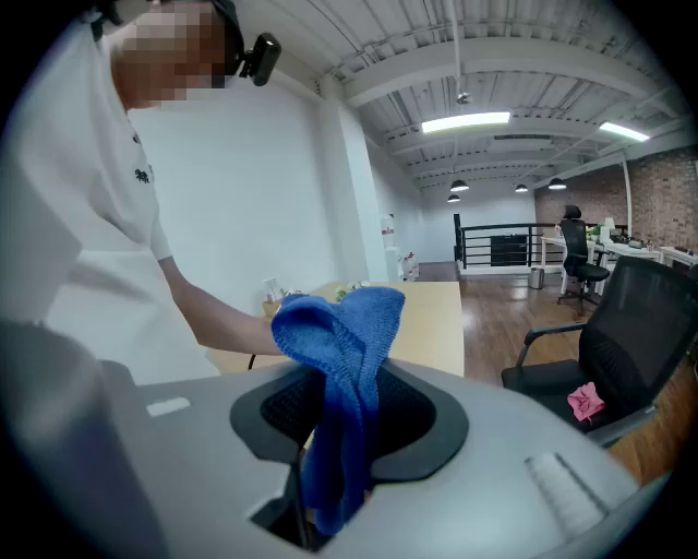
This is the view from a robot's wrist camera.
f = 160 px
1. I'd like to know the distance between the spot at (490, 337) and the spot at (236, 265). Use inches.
84.4in
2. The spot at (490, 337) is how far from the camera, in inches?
50.0in
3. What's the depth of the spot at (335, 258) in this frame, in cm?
153.9cm
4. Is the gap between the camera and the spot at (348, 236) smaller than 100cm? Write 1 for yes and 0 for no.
0
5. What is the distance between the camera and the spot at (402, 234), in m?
3.555m
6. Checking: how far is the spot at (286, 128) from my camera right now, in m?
1.006m
